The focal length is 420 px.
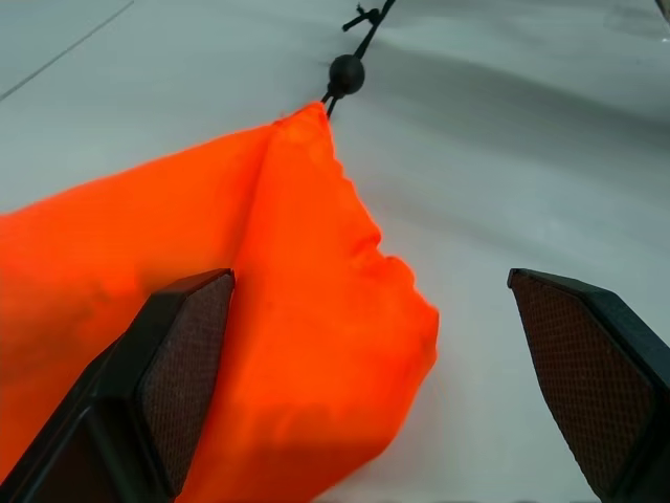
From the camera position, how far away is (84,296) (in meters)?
0.107

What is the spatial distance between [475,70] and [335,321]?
8.29 inches

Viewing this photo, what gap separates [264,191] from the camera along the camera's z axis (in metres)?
0.126

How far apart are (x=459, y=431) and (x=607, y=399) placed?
49mm

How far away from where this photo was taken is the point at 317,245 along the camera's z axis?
12.1 centimetres

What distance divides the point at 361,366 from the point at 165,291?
0.162 ft

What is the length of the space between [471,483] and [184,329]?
0.081 metres

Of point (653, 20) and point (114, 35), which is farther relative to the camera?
point (653, 20)

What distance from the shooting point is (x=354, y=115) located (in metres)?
0.206

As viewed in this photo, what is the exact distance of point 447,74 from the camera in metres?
0.244

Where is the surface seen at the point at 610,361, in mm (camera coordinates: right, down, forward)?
(45, 17, 66)

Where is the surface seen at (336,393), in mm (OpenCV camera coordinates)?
(0, 32, 95)

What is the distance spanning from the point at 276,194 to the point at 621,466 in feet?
0.329

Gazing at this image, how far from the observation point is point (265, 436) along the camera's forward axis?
3.37 inches

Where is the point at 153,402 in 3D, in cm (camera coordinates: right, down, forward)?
(-2.7, 2.3, 6.2)

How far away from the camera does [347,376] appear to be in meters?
0.098

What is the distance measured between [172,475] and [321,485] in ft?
0.122

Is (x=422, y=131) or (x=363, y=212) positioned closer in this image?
(x=363, y=212)

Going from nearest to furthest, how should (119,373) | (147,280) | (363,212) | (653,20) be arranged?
(119,373)
(147,280)
(363,212)
(653,20)

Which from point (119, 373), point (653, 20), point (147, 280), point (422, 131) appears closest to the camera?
point (119, 373)

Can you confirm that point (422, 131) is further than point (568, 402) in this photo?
Yes

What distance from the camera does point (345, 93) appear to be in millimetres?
196

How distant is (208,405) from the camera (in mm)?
81
